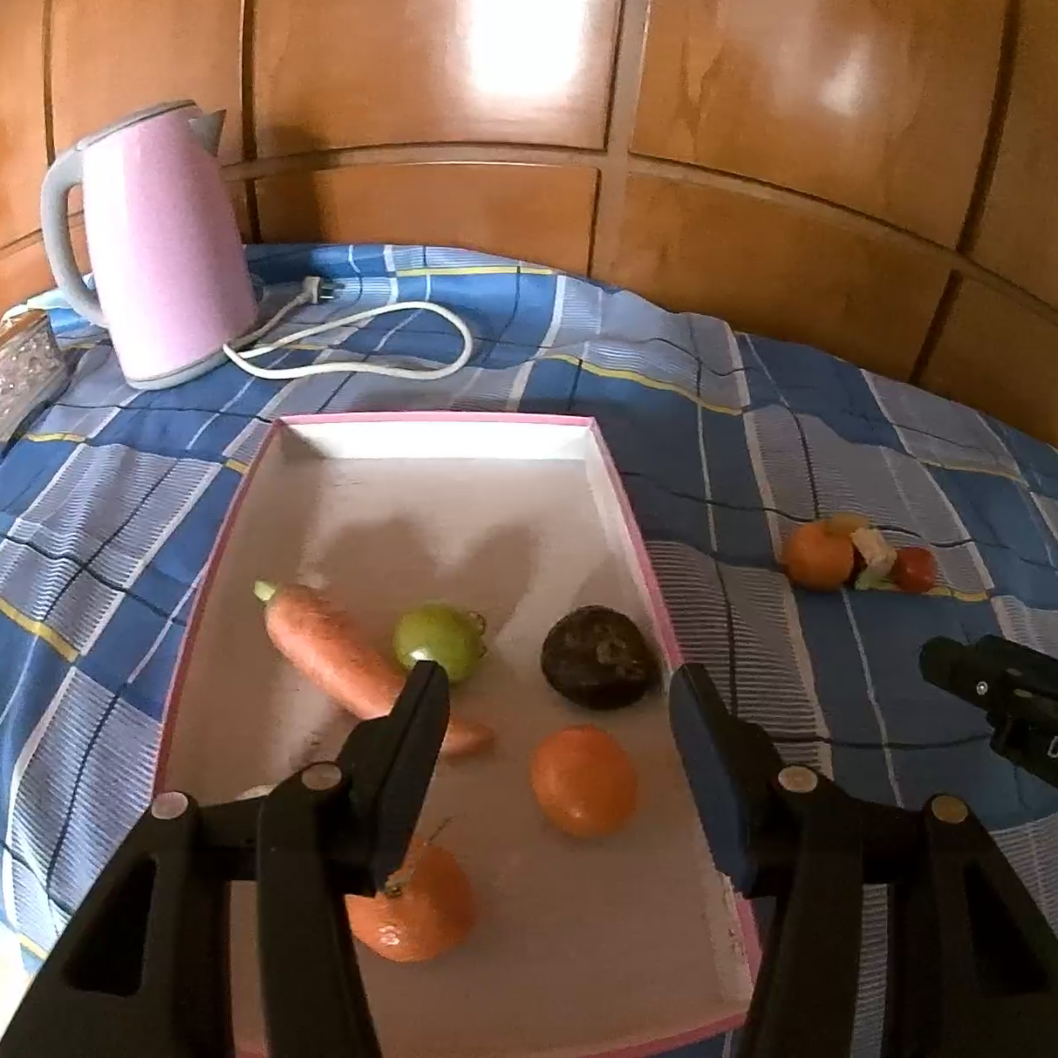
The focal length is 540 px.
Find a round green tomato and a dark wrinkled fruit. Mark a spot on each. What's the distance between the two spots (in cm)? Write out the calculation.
Round green tomato: at (439, 640), depth ≈ 18.8 cm
Dark wrinkled fruit: at (599, 659), depth ≈ 19.5 cm
Gap across the image ≈ 5.9 cm
Depth gap = 19.5 − 18.8 = 0.7 cm
Distance = √(gap across the image² + depth gap²) = √(5.9² + 0.7²) = 5.9 cm
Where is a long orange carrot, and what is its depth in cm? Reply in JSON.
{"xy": [339, 652], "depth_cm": 17.8}
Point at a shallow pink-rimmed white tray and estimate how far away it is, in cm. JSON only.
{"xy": [623, 508], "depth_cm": 25.4}
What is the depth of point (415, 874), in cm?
12.3
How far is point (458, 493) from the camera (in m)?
0.29
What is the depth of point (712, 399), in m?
0.39
